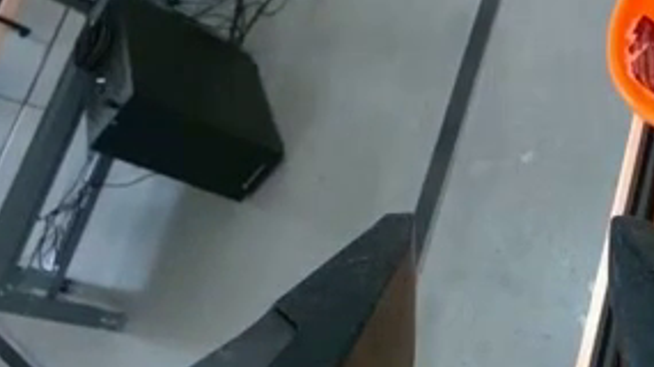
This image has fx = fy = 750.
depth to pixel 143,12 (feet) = 8.5
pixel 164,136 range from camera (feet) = 7.7
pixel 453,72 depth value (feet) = 6.8
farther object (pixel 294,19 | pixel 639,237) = pixel 294,19
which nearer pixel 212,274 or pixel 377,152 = pixel 377,152
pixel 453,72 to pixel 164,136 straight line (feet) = 3.0
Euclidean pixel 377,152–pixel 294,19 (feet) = 2.8
